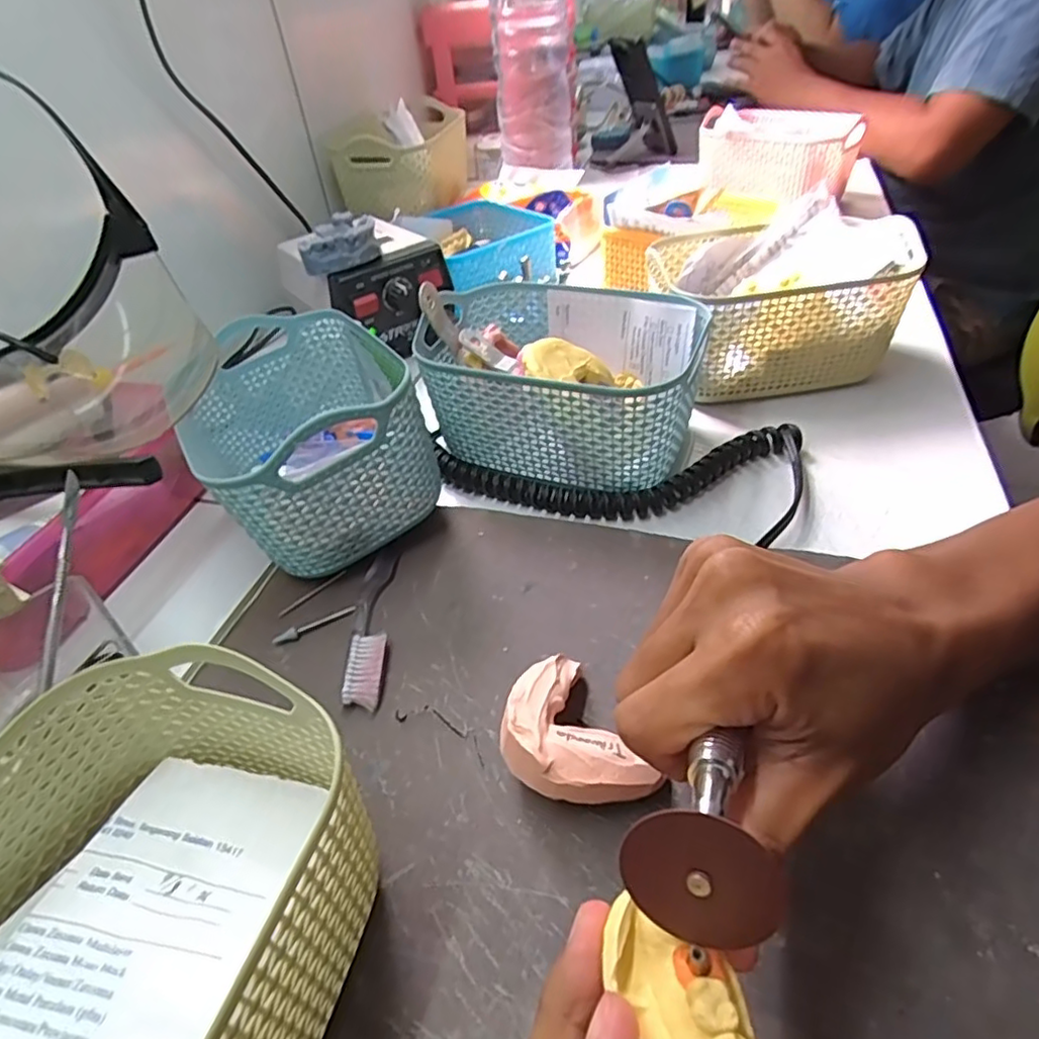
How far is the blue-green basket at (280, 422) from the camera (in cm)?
37.2
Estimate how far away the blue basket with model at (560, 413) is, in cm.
40.0
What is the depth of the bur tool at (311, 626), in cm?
32.2
